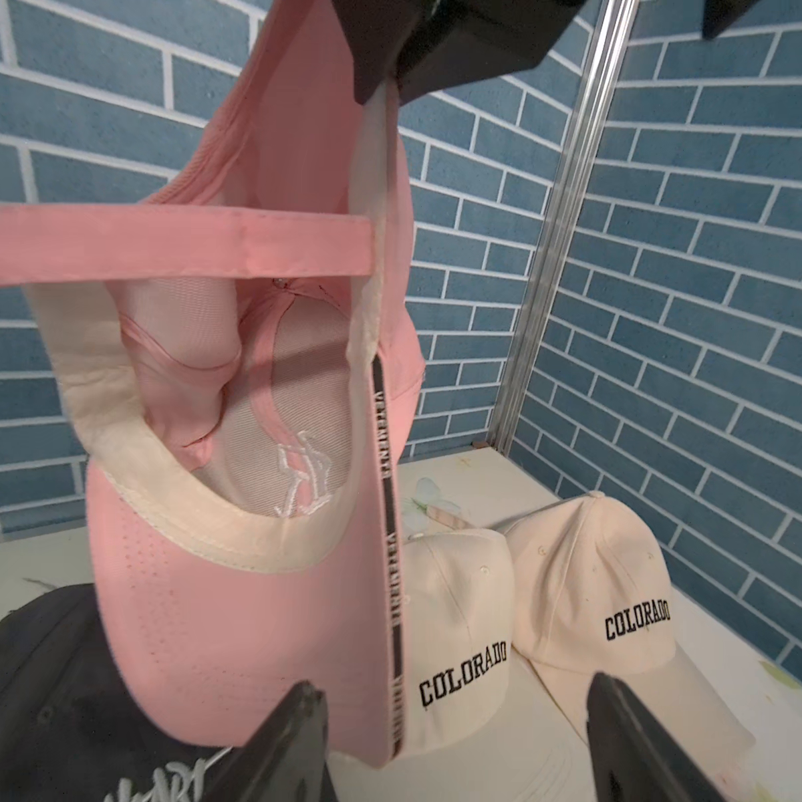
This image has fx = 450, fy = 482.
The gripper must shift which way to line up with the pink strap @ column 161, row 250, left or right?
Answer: For the pink strap @ column 161, row 250, it's left.
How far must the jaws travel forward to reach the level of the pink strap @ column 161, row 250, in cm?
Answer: Roughly 4.7 cm.
